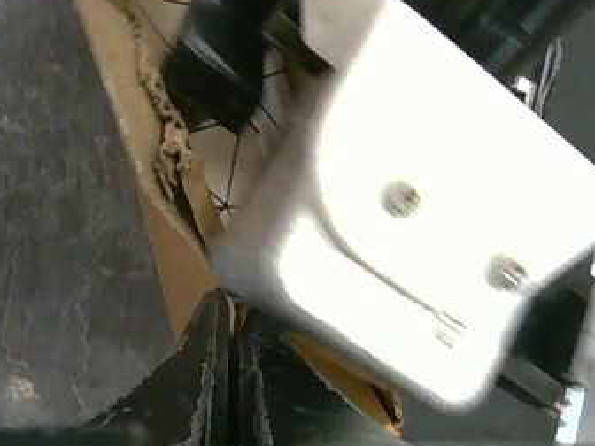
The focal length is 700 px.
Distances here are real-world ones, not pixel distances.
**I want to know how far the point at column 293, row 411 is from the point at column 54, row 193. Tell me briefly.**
roughly 9.7 in

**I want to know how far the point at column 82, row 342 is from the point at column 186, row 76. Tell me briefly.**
roughly 7.6 in

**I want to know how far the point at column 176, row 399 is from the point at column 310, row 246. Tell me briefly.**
roughly 1.1 in

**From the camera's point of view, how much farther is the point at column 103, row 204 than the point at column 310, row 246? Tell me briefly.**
My estimate is 8.6 in.

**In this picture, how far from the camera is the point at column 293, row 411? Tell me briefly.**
3.3 in from the camera.

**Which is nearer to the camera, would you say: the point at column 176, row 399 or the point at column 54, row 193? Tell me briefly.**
That's the point at column 176, row 399.

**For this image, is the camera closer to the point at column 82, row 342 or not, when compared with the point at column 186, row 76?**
No.

